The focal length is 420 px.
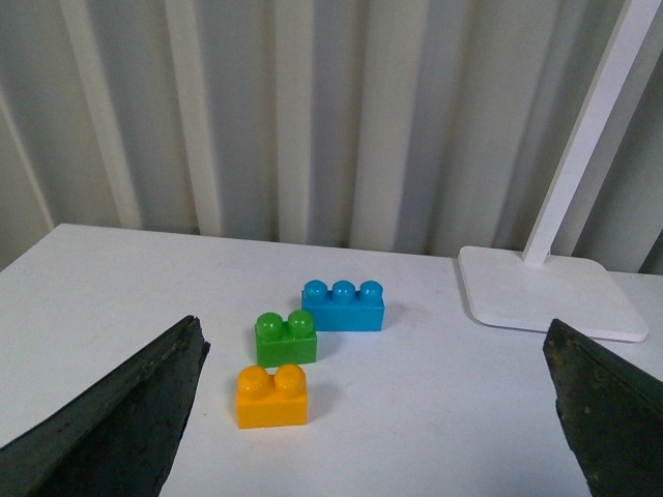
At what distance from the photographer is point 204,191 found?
65.8 centimetres

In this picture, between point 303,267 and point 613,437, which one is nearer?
point 613,437

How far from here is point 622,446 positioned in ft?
0.246

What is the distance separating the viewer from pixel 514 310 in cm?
53.3

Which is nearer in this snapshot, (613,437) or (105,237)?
(613,437)

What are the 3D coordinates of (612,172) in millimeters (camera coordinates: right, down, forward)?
(433, -126, 628)

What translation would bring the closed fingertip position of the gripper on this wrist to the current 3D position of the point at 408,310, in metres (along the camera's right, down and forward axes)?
(0.094, 0.055, 0.446)

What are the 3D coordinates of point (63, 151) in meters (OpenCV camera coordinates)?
(-0.440, -0.170, 0.677)

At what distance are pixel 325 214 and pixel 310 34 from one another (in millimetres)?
272

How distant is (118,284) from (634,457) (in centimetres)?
59.8

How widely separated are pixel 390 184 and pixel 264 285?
238 mm

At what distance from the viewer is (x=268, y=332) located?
42.3 cm

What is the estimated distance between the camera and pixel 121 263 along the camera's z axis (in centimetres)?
60.3

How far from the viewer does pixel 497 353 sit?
0.488 metres

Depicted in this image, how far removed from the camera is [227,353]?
46.5 centimetres

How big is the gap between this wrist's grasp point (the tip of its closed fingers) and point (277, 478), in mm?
308

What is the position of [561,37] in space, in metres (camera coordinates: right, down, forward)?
(0.304, -0.285, 0.537)

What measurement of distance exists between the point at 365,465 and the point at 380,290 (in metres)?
0.189

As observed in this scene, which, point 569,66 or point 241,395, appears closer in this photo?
point 241,395

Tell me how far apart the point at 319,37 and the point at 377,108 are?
0.119 meters

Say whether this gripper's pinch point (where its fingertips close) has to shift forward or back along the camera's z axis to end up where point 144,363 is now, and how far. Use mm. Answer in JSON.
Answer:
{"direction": "back", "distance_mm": 24}

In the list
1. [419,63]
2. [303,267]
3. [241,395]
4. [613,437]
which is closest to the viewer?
[613,437]

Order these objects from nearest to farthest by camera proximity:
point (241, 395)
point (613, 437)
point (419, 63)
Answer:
point (613, 437)
point (241, 395)
point (419, 63)

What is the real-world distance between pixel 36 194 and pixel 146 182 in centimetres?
19.9

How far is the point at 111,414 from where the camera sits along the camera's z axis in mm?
67

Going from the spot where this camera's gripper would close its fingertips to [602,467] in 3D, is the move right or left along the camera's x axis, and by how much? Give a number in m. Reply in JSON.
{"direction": "right", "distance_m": 0.043}

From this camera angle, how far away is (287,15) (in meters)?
0.517
